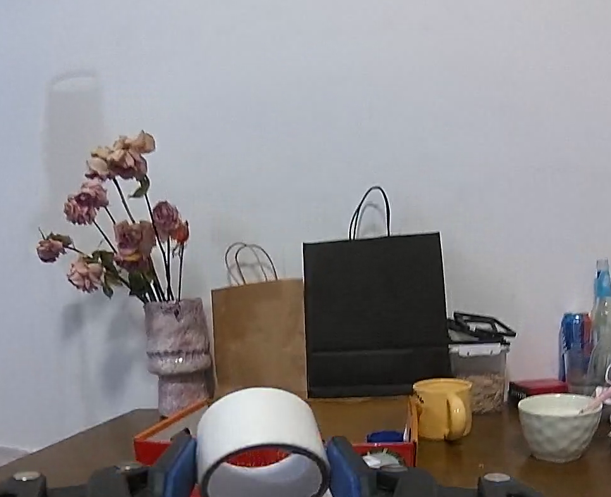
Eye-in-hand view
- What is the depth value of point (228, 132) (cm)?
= 103.7
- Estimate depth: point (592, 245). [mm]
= 845
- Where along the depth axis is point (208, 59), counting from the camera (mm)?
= 1068
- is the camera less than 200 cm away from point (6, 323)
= yes
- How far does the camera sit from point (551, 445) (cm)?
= 49.3
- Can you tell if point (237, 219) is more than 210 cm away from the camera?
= no
